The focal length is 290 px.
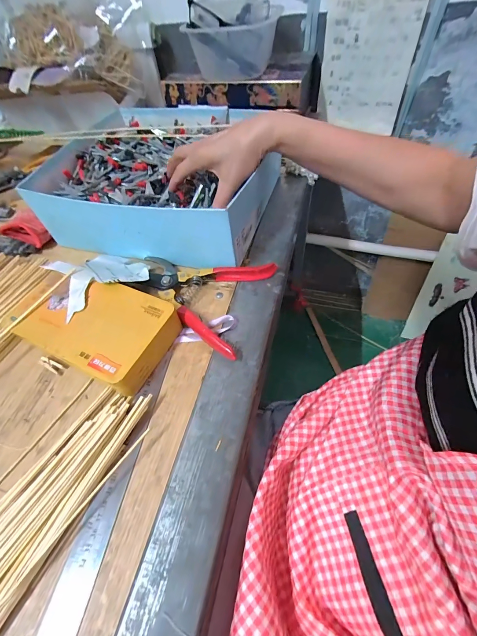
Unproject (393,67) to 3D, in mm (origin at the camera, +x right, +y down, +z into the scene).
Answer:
(330, -535, 612)

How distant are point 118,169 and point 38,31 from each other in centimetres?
42.7

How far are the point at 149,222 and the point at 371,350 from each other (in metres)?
0.922

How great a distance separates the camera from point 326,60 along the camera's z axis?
0.631m

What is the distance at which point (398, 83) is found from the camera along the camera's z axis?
24.65 inches

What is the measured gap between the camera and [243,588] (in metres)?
0.233

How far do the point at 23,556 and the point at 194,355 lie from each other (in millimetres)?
210

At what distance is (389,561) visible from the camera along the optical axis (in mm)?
234

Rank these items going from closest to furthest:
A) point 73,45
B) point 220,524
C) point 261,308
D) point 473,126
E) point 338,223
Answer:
point 220,524 → point 261,308 → point 73,45 → point 473,126 → point 338,223

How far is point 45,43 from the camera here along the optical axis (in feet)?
1.846

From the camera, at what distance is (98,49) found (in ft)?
1.998

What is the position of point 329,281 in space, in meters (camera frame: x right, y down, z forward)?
(0.357, -0.143, 1.127)

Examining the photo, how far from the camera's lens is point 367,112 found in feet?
2.214

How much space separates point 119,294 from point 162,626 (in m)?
0.291

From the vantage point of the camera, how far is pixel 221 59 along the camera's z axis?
1.747ft

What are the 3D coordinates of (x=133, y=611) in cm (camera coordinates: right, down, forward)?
(-7.6, 21.2, 20.7)

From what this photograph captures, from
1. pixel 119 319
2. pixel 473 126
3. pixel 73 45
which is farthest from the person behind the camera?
pixel 473 126

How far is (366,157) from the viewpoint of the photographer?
0.317 meters

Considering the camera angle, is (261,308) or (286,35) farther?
(286,35)

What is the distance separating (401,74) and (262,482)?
2.718ft

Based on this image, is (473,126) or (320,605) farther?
(473,126)

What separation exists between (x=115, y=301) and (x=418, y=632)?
38.4 cm

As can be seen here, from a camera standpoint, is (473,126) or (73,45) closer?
(73,45)
